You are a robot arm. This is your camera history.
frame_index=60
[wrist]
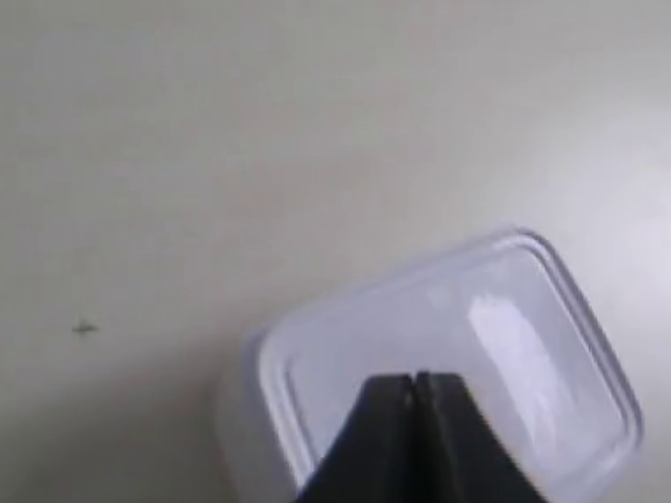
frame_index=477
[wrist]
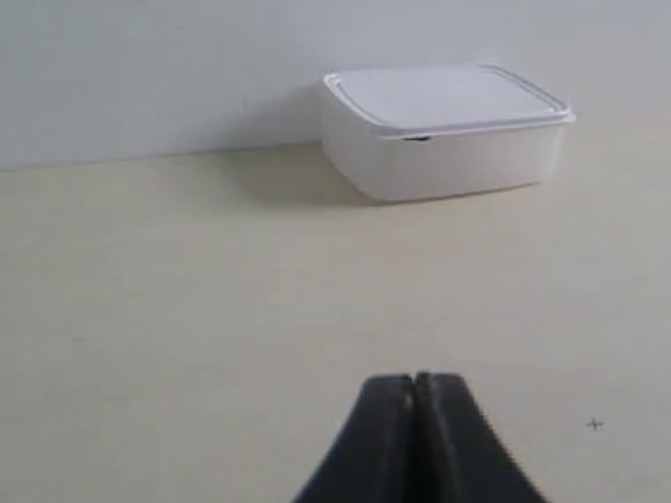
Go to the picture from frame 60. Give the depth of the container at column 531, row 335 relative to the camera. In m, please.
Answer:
~0.406 meters
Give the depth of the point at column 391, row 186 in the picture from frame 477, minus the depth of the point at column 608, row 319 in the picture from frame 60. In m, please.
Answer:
0.108 meters
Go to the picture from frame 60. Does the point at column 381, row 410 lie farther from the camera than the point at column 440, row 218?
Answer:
No
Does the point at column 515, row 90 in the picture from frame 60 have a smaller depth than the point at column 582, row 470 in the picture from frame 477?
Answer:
No
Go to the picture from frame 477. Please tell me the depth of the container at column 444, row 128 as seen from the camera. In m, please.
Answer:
~0.625 meters
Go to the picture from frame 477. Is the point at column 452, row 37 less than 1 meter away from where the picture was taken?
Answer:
Yes
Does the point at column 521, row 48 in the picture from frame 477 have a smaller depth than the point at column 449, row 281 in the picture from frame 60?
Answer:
No
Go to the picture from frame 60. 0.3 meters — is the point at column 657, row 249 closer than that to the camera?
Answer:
No
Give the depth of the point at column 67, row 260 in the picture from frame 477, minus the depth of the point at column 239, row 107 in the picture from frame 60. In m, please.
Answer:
0.095 meters
